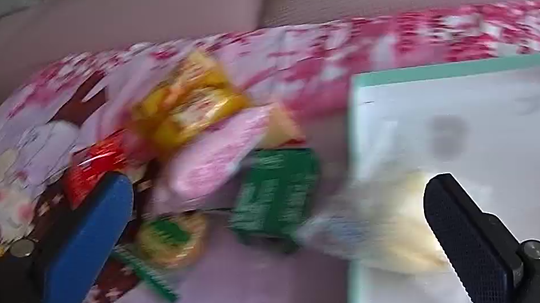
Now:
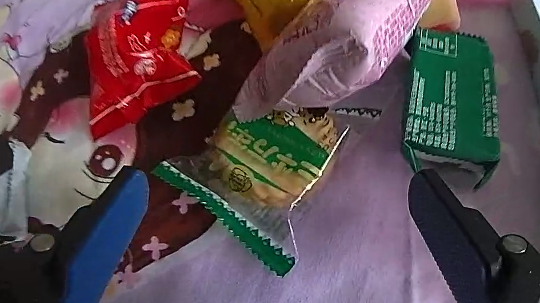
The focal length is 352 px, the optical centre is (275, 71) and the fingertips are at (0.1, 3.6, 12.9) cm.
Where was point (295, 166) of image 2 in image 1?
[176, 244]
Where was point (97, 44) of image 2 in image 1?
[72, 182]
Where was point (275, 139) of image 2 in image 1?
[168, 230]
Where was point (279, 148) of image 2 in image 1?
[169, 235]
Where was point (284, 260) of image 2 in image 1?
[176, 297]
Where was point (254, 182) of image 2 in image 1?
[155, 254]
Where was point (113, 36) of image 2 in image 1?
[79, 178]
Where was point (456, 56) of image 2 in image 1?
[282, 167]
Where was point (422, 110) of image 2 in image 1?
[245, 207]
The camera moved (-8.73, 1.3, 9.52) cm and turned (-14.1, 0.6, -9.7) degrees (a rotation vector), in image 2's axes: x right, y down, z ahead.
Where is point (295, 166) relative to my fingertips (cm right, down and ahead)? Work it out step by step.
In image 1: (176, 244)
Lens distortion: too large to triangulate
Estimated depth ~ 12.5 cm
Right of the camera = (x - centre x) * depth / focal length = (295 - 275) * 12.5 / 352 = 0.7 cm
Down from the camera = (y - centre y) * depth / focal length = (166 - 71) * 12.5 / 352 = 3.4 cm
Offset = (right, down, depth) - fingertips = (0.7, 3.4, 12.5) - (0.1, 3.6, 12.9) = (0.6, -0.2, -0.4) cm
Between the fingers? yes
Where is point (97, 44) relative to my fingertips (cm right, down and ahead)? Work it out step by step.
In image 1: (72, 182)
Lens distortion: too large to triangulate
Estimated depth ~ 14.2 cm
Right of the camera ~ -7.9 cm
Down from the camera ~ -1.2 cm
Offset = (right, down, depth) - fingertips = (-7.9, -1.2, 14.2) - (0.1, 3.6, 12.9) = (-8.0, -4.8, 1.3) cm
Between the fingers? no
